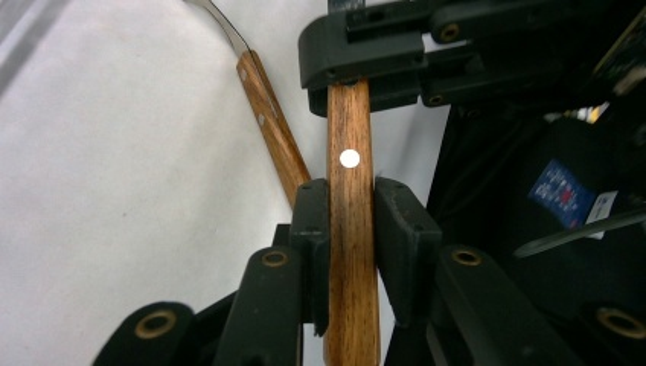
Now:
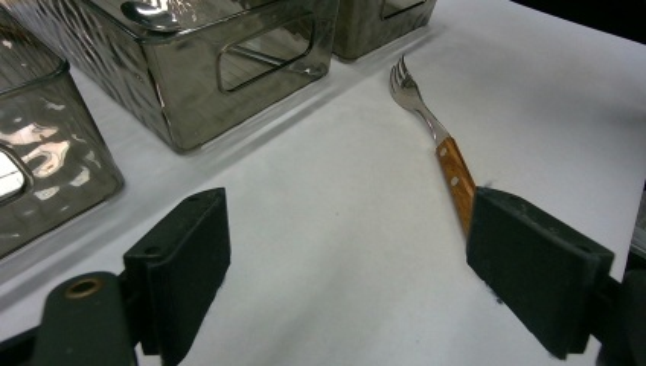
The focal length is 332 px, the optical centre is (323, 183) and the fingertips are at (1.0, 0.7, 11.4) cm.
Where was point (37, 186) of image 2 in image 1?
out of view
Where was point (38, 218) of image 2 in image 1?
out of view
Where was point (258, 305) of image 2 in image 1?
out of view
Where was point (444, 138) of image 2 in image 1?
[241, 52]
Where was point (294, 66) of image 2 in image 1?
out of view
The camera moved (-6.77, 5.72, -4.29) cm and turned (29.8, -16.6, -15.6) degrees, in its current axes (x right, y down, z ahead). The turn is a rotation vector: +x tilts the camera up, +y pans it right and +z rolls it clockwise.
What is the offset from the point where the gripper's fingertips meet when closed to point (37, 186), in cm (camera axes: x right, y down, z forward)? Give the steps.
In image 1: out of view, so can't triangulate
Estimated depth ≈ 14.7 cm
Right of the camera ≈ -12.8 cm
Down from the camera ≈ 0.2 cm
From the fingertips = (right, down, depth) − fingertips = (-12.8, 0.2, 14.7) − (1.0, 0.7, 11.4) = (-13.8, -0.5, 3.3) cm
Is that point where the fingertips would close? no
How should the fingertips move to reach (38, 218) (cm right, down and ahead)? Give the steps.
In image 1: out of view, so can't triangulate
Estimated depth ≈ 15.6 cm
Right of the camera = (x − centre x) × depth ÷ focal length = (38 − 323) × 15.6 ÷ 332 = -13.4 cm
Down from the camera = (y − centre y) × depth ÷ focal length = (218 − 183) × 15.6 ÷ 332 = 1.6 cm
From the fingertips = (right, down, depth) − fingertips = (-13.4, 1.6, 15.6) − (1.0, 0.7, 11.4) = (-14.4, 0.9, 4.2) cm
Is that point where the fingertips would close? no
